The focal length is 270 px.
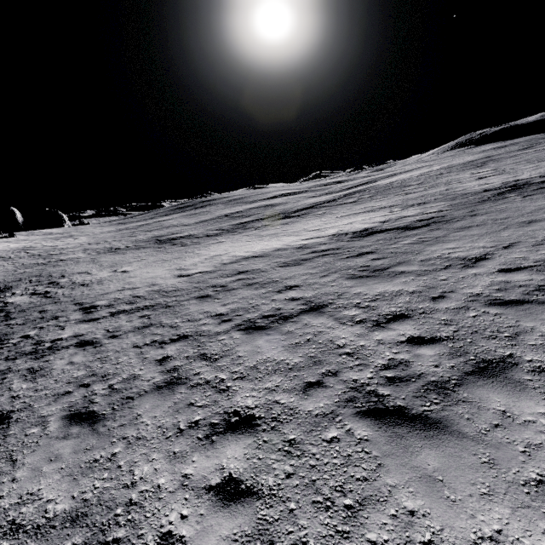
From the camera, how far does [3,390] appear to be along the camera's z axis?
729 cm

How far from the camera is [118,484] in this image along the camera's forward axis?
385 cm

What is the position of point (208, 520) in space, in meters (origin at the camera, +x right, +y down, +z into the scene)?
(-0.74, 2.87, 3.15)

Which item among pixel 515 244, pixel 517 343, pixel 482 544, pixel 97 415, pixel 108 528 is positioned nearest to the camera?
pixel 482 544

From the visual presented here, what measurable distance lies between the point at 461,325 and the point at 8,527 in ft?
25.9

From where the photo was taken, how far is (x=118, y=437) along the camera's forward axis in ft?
15.5

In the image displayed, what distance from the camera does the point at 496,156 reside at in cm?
3148

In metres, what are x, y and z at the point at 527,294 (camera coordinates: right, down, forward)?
(5.62, 0.48, 6.00)

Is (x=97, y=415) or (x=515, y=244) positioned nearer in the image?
(x=97, y=415)

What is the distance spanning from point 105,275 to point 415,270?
65.8ft

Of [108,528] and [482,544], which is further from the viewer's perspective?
[108,528]

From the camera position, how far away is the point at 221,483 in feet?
11.6

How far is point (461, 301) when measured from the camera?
250 inches

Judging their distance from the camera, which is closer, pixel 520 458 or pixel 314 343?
pixel 520 458

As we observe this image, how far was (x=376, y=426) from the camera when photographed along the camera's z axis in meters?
3.81

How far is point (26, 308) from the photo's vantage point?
50.9 feet

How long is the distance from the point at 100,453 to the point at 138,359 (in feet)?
9.55

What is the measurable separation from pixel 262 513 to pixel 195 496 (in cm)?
93

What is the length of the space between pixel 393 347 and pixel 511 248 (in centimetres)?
634

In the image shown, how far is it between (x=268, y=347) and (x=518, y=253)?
25.6 ft

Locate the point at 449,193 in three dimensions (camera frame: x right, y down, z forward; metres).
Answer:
(12.32, -5.49, 19.00)

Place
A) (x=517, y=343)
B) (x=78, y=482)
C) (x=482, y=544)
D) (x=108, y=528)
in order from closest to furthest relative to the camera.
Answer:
(x=482, y=544), (x=108, y=528), (x=78, y=482), (x=517, y=343)

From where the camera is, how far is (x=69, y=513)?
3.61 metres
